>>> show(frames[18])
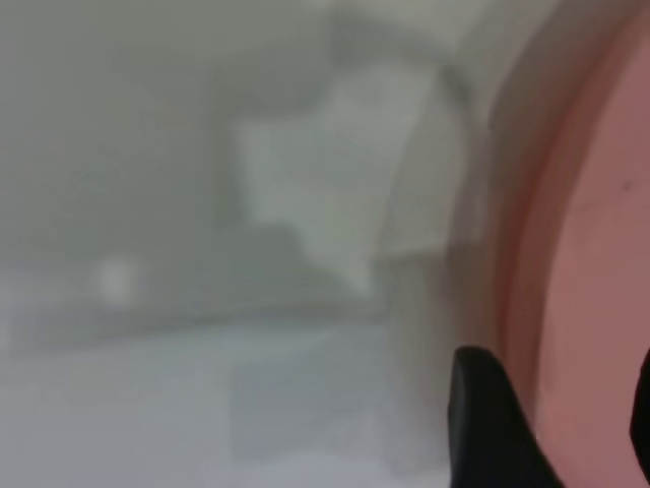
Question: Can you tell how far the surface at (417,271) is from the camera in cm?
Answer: 14.7

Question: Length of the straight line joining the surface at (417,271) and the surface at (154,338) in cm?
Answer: 6.1

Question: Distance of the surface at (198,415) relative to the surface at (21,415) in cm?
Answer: 3.4

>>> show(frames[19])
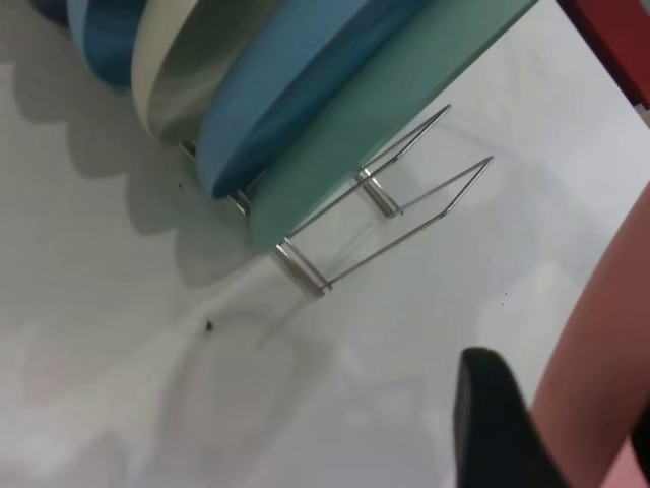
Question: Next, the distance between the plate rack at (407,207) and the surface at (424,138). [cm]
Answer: 6.2

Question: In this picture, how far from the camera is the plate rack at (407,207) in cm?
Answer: 42.6

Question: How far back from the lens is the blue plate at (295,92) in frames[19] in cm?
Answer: 23.0

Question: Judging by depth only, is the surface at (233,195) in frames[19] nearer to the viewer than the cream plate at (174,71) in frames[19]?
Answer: nope

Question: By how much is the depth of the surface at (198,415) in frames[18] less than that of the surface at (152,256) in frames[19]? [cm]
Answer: 18.4

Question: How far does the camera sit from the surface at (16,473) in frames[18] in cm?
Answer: 12.3

